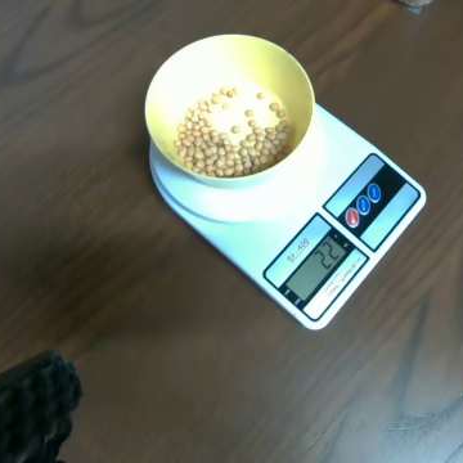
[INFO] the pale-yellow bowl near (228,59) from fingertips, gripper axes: 3.9 centimeters left, 5.0 centimeters up and 28.0 centimeters forward
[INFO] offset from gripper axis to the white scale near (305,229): 2.2 centimeters right and 7.1 centimeters down
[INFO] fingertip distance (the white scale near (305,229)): 23.8 centimeters
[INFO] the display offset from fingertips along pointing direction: 20.9 centimeters
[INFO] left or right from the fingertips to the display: Right
